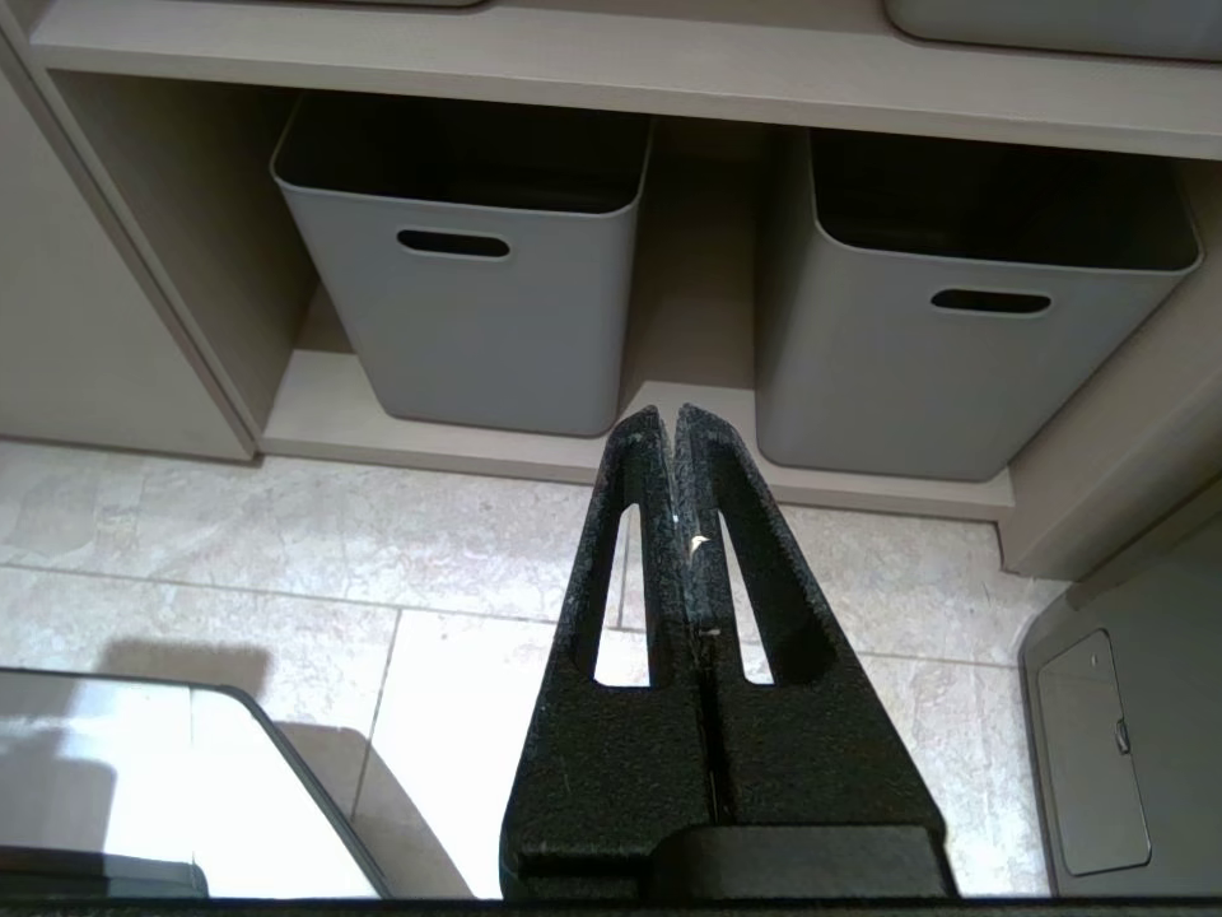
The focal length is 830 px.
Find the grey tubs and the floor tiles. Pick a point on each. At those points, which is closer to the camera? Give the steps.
Grey tubs: pixel (457, 268), depth ≈ 59.9 cm
Floor tiles: pixel (167, 547), depth ≈ 78.4 cm
Comparison: 59.9 < 78.4
Answer: grey tubs
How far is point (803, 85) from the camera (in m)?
0.444
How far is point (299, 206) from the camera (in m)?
0.564
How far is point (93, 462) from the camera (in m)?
0.828
